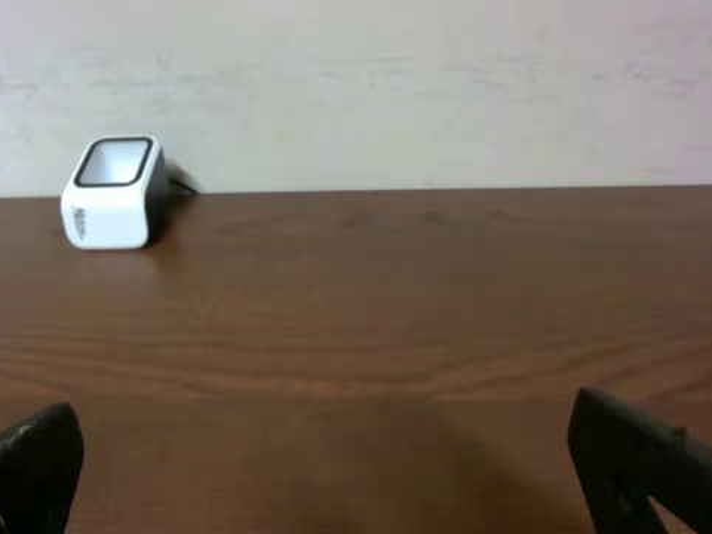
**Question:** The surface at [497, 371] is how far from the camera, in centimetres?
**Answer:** approx. 33.8 cm

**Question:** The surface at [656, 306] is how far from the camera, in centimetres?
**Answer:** approx. 40.4 cm

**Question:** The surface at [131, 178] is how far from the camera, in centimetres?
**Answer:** approx. 47.2 cm

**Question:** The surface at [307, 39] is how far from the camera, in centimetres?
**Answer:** approx. 51.2 cm

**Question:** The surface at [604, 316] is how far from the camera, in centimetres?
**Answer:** approx. 39.2 cm

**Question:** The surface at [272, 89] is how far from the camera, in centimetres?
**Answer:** approx. 53.9 cm

